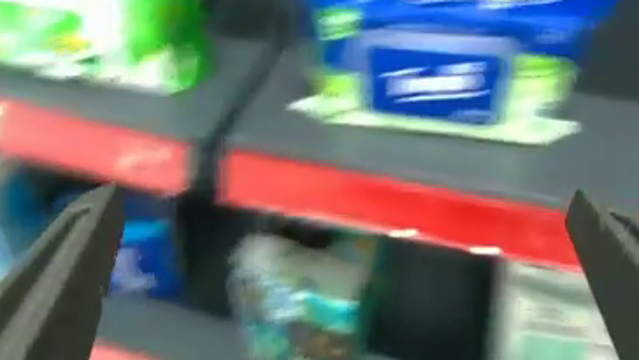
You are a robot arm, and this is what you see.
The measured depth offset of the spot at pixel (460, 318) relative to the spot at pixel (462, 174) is 393mm.
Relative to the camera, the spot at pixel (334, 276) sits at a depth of 611mm.
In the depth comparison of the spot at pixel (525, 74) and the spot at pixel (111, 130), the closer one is the spot at pixel (525, 74).
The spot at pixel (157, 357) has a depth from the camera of 796mm.
